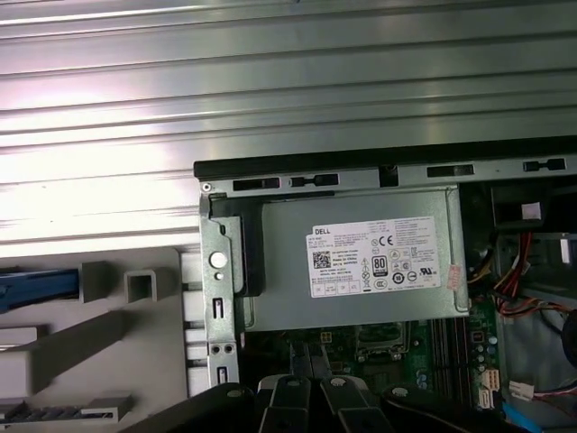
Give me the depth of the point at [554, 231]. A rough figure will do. ~29 centimeters
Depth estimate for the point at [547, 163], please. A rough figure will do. ~20 centimeters
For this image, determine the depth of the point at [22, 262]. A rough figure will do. ~37 centimeters
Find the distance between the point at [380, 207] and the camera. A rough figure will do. ~21 centimeters
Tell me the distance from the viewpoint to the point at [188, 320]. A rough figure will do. ~37 centimeters
